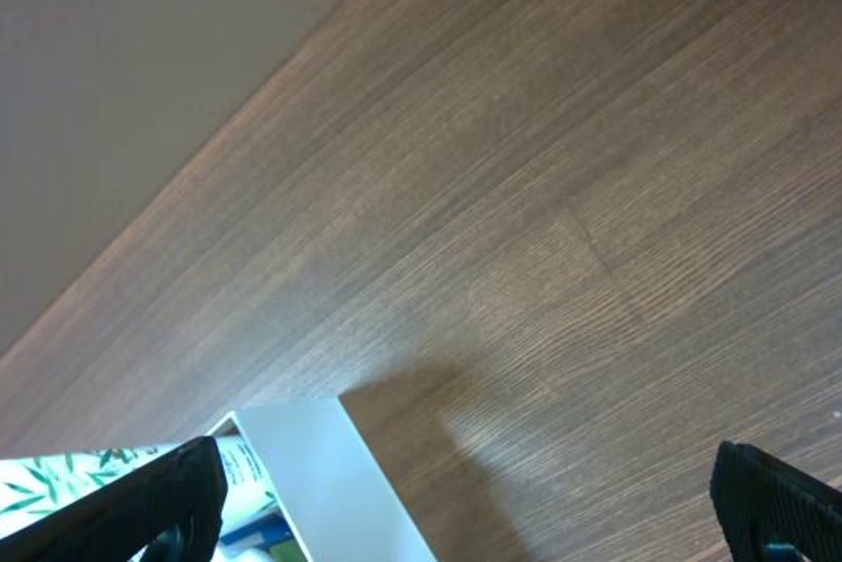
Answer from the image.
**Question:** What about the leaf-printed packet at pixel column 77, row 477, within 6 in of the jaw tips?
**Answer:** No.

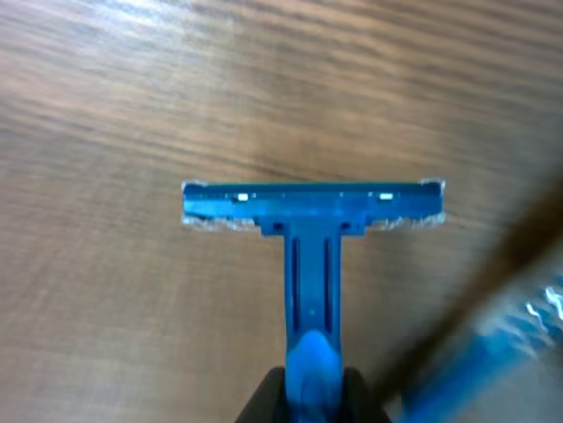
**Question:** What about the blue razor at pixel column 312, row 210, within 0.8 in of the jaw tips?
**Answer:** No.

